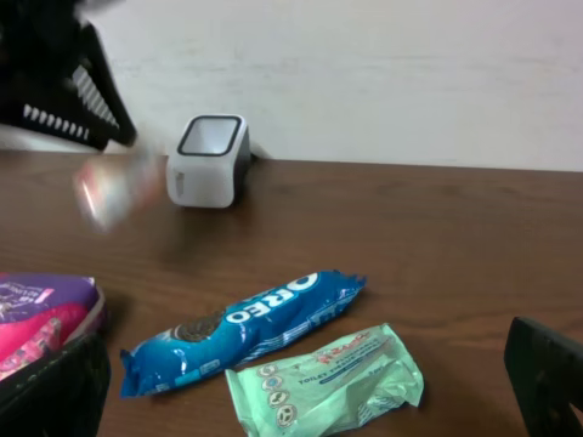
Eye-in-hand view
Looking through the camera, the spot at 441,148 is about 57.1 centimetres away.
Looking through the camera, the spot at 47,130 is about 25.8 centimetres away.
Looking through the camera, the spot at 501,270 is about 37.5 centimetres away.
